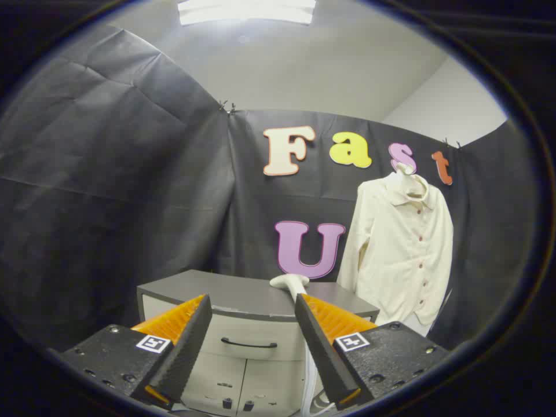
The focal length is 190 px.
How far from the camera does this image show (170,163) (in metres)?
0.556

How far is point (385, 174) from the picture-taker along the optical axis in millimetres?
895

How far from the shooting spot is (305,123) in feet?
3.178

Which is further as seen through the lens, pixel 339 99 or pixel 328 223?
pixel 339 99

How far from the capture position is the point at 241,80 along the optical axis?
1.753 m

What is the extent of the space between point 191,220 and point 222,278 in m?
0.264

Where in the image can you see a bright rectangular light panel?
(247, 10)

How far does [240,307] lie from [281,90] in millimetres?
2522

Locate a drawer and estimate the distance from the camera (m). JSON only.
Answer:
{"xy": [248, 341], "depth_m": 0.272}

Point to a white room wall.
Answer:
(454, 107)

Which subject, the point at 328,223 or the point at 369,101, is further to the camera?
the point at 369,101

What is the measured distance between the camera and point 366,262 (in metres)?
0.457

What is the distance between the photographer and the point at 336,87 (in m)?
1.872

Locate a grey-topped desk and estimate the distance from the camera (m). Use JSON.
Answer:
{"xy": [231, 289], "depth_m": 0.414}

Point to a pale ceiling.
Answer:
(300, 63)

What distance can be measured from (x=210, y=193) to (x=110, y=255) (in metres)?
0.465

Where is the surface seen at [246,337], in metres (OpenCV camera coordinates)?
(-0.052, 0.278, 0.275)

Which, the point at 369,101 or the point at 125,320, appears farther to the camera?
the point at 369,101

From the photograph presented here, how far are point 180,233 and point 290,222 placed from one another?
1.552ft

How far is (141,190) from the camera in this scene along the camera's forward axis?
1.445 ft

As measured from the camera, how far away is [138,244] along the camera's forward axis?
42.6cm

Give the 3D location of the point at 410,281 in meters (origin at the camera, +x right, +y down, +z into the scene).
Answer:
(0.412, 0.242, 0.431)
